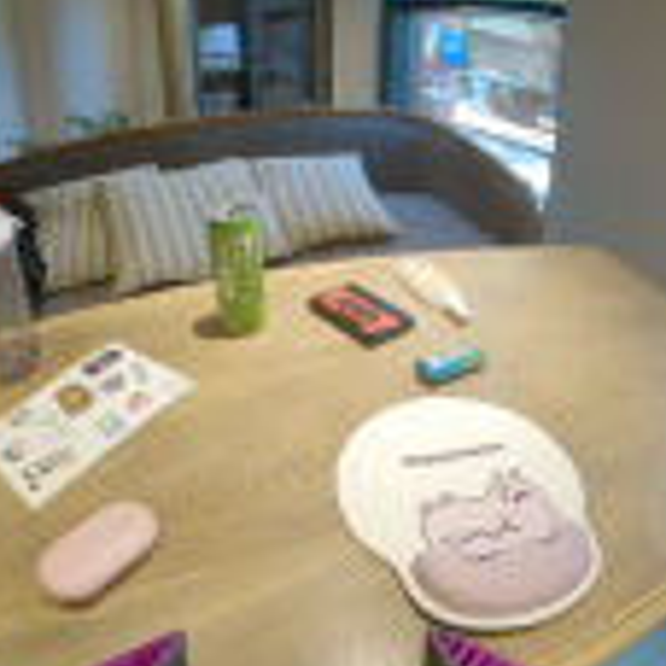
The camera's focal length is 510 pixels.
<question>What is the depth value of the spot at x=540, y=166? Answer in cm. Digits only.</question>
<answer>179.6</answer>
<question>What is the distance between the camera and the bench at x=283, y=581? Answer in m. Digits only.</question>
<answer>0.332</answer>
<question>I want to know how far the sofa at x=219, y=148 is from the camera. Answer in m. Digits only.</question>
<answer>1.547</answer>
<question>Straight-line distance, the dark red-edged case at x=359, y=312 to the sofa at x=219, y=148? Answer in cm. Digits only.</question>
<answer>115.5</answer>
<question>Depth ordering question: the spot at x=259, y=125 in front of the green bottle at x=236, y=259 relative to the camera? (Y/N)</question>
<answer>N</answer>
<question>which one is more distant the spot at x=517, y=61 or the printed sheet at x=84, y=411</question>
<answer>spot at x=517, y=61</answer>
